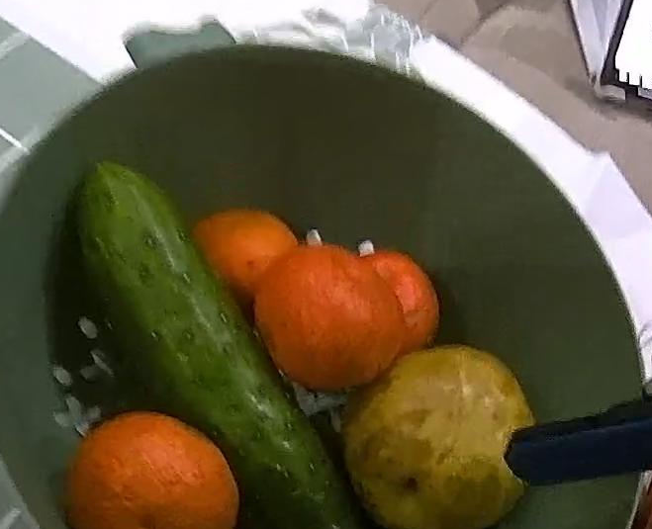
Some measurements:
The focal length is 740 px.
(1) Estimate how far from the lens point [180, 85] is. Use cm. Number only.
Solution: 22.2
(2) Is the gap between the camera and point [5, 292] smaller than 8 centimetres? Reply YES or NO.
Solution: NO
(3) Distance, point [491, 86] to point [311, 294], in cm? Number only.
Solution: 22.0
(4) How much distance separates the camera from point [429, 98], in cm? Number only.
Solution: 24.7
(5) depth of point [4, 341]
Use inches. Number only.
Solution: 6.9
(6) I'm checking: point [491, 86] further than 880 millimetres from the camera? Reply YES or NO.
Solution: NO
